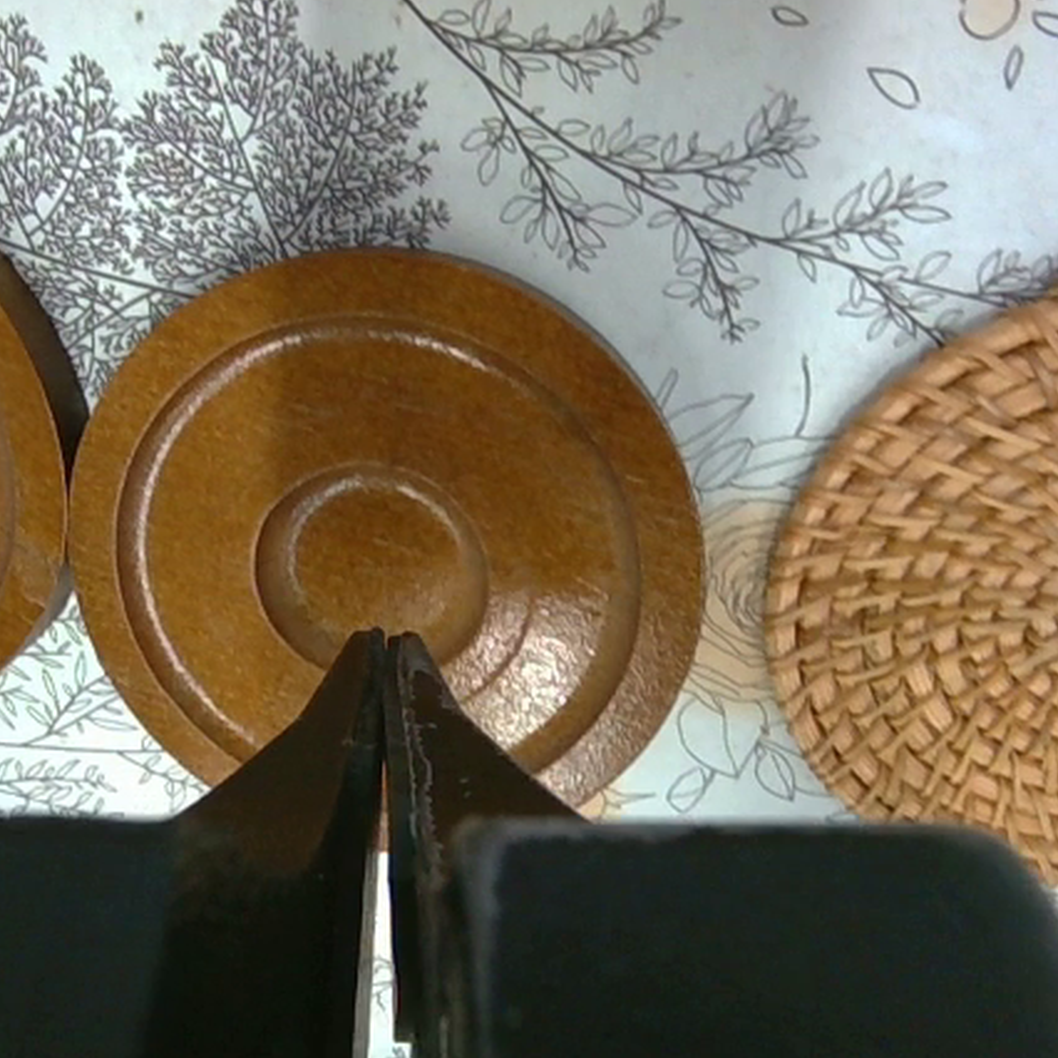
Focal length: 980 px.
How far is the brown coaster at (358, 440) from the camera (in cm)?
16.3
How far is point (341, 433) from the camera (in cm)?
15.9
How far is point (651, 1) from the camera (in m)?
0.137
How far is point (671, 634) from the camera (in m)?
0.157
